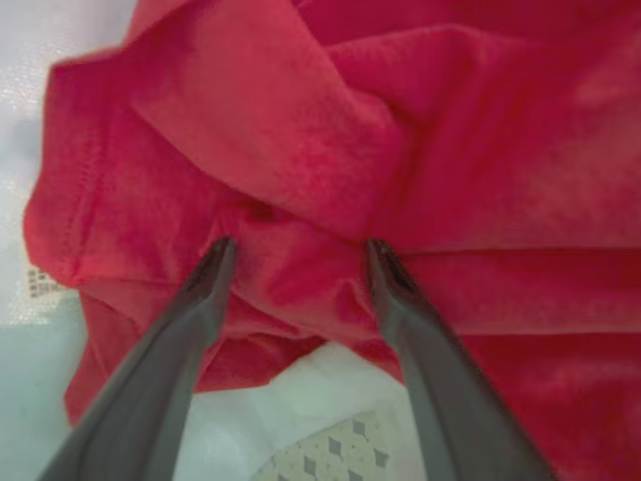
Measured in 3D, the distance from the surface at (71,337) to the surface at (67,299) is 0.015 m.
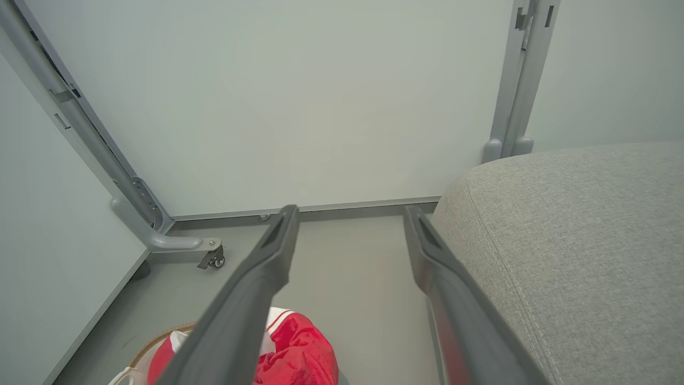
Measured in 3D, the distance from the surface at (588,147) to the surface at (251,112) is 0.627 m.
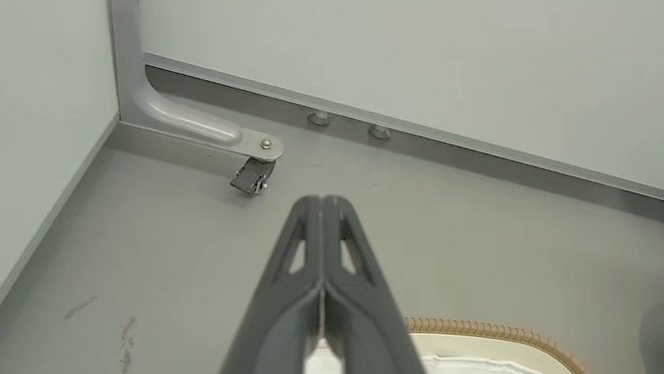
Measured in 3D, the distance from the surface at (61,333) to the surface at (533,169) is 0.767 m.
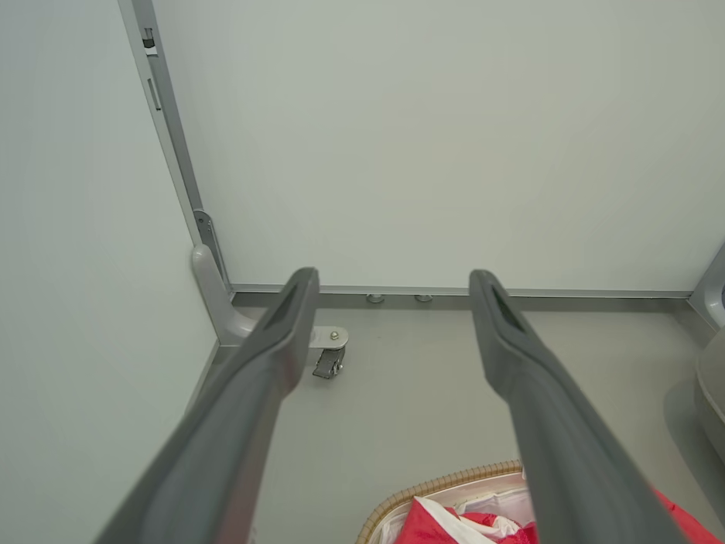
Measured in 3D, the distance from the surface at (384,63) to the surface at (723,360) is 0.617 m.
